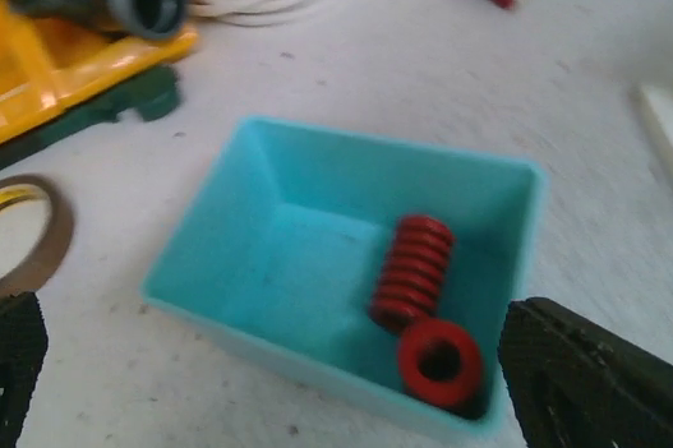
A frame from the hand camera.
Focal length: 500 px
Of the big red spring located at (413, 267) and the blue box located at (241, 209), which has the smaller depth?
big red spring
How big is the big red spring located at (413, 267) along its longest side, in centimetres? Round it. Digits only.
6
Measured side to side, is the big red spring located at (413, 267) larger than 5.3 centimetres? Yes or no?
No
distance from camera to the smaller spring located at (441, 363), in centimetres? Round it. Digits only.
19
